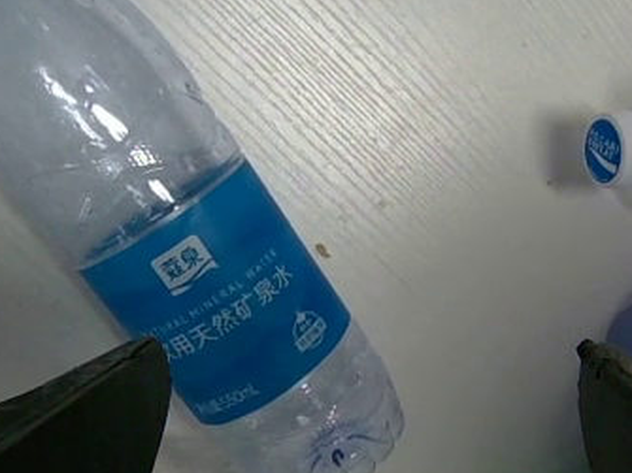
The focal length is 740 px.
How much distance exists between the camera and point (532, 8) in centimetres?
29.3

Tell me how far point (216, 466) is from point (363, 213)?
0.112m

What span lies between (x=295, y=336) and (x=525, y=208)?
0.129 metres

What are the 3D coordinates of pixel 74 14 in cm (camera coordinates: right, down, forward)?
(-6.7, -6.2, 21.9)

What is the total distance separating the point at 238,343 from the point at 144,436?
0.086 m

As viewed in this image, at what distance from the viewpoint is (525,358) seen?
316mm

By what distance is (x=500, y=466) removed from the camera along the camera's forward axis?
0.321 m

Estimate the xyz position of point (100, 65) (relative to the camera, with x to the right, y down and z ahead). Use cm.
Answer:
(-6.0, -4.8, 21.8)

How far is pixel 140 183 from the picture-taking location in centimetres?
21.5

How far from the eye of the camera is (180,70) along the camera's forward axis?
8.98 inches

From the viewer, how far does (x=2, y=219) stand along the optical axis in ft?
0.864

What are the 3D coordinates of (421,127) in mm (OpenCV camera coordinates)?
(42, -43, 290)

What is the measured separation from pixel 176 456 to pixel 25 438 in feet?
0.654

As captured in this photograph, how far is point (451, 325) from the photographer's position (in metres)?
0.306

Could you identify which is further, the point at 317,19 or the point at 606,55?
the point at 606,55

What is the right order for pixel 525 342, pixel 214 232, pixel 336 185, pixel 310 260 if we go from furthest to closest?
pixel 525 342 → pixel 336 185 → pixel 310 260 → pixel 214 232

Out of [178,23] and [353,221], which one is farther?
[353,221]

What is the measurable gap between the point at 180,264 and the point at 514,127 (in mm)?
154

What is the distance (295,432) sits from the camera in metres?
0.235

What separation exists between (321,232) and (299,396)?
0.077 meters

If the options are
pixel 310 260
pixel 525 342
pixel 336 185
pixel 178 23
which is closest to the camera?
pixel 310 260

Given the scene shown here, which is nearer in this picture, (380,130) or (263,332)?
(263,332)

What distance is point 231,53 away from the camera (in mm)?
271
